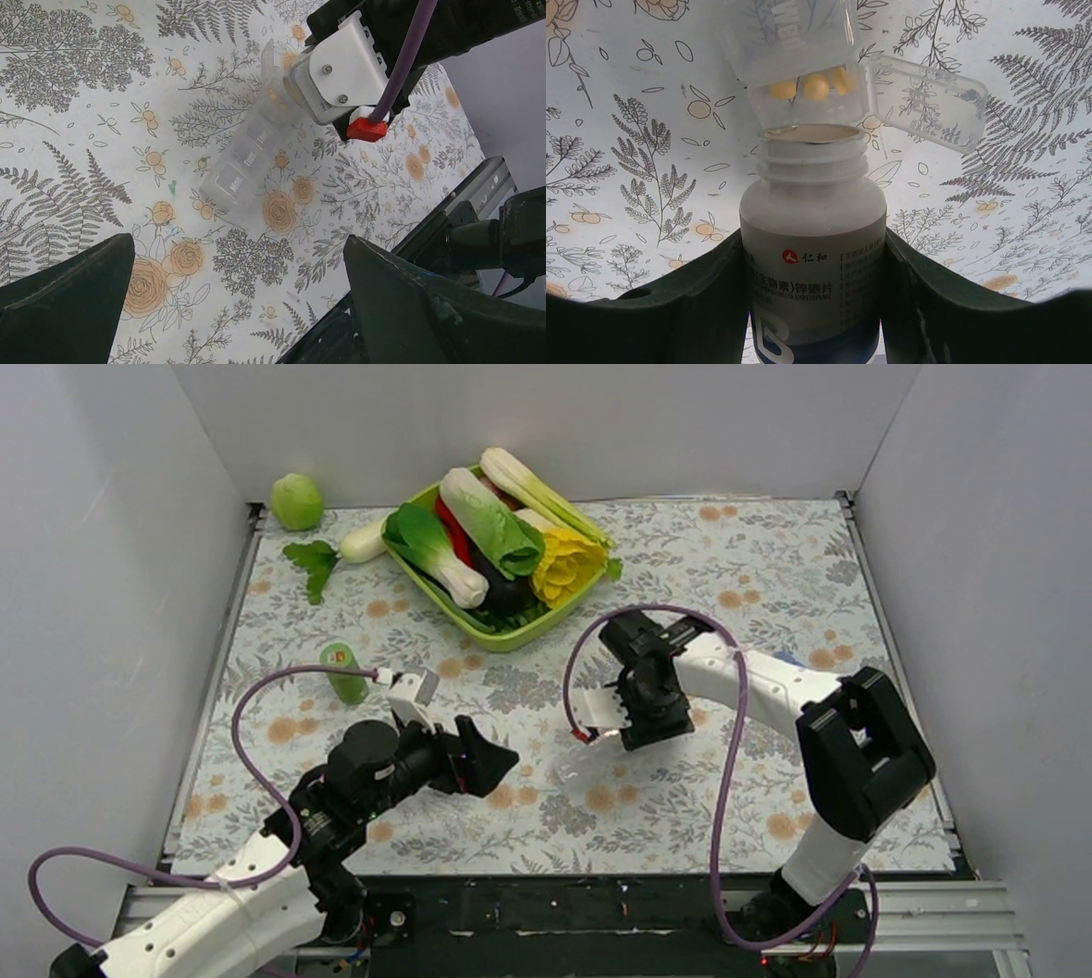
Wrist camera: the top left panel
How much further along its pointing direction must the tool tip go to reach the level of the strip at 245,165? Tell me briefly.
About 5.4 in.
